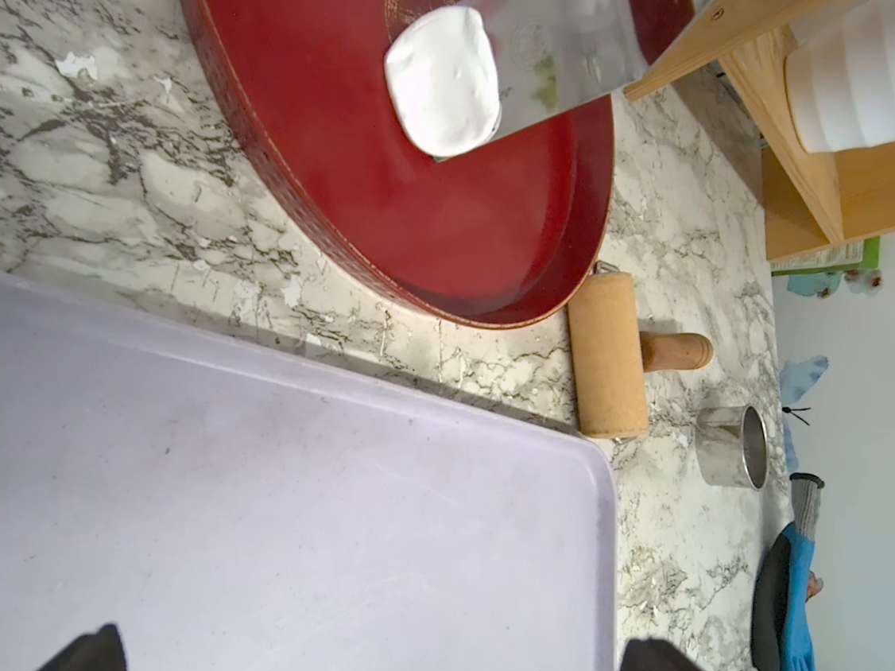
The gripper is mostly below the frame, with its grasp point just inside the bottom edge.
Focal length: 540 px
How far is the glossy red tray at column 302, row 121 from the fingertips, broken down into sideways, up-down and forward-back, in inches? Answer: Left 1.1 inches, up 2.7 inches and forward 7.3 inches.
Does the extended centerline of the gripper come within 1.3 inches of the matt lilac board at column 261, row 534? Answer: No.
How much more forward travel do the fingers need to be level with the bare wooden roller at column 608, row 360, in inches? Answer: Approx. 9.1 inches.
